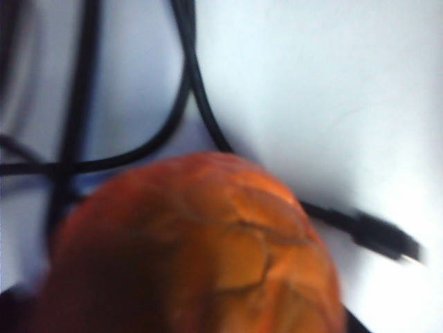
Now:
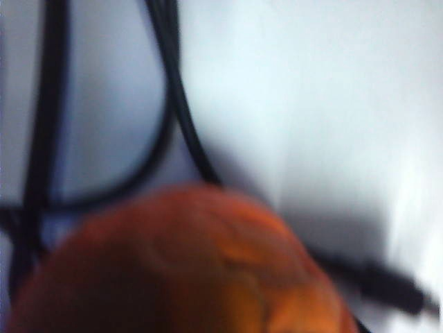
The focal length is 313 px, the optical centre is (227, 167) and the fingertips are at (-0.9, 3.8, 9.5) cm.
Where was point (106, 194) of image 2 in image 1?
[129, 159]
